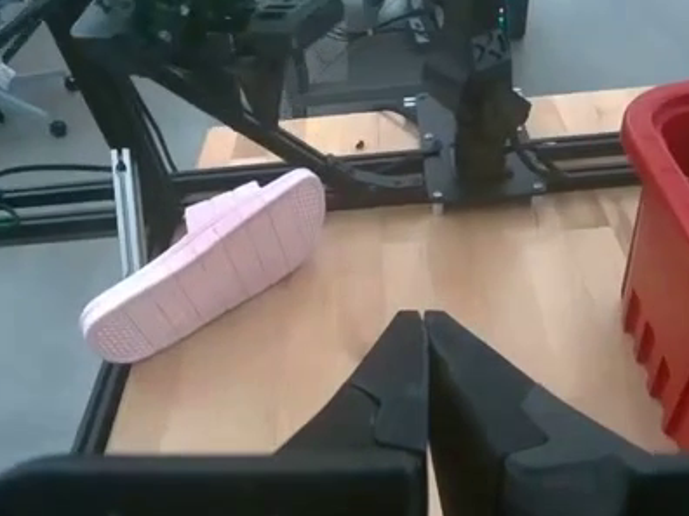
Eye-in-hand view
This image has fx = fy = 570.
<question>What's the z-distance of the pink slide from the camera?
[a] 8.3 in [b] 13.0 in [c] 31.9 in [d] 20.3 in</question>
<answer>[d] 20.3 in</answer>
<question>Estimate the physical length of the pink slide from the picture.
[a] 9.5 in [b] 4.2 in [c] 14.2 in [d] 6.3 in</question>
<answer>[a] 9.5 in</answer>
